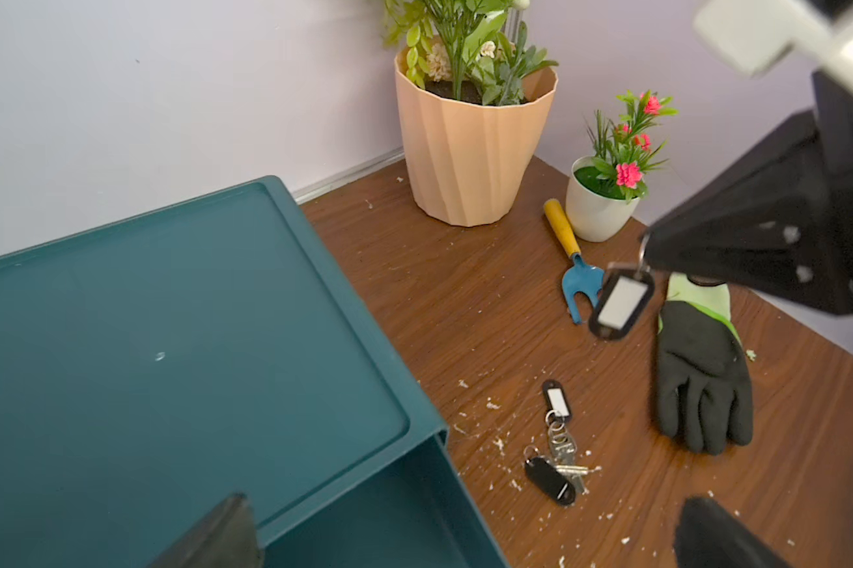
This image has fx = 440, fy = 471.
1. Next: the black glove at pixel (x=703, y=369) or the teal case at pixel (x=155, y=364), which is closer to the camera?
teal case
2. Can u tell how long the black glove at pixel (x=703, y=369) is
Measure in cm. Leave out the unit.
15.8
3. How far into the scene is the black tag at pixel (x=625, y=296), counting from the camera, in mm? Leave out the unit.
224
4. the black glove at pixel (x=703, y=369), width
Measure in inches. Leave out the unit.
4.1
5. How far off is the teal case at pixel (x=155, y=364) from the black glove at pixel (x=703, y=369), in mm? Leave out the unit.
491
